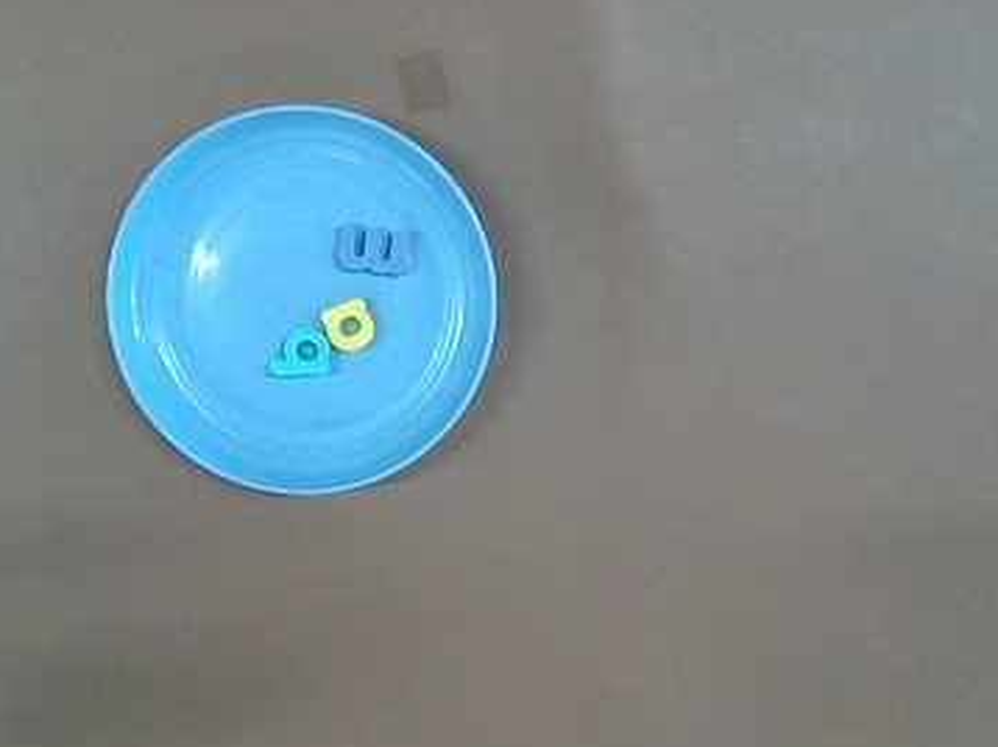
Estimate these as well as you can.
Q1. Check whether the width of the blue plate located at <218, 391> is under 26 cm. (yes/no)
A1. yes

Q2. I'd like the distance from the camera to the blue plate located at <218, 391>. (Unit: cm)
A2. Estimated at 57.2 cm.

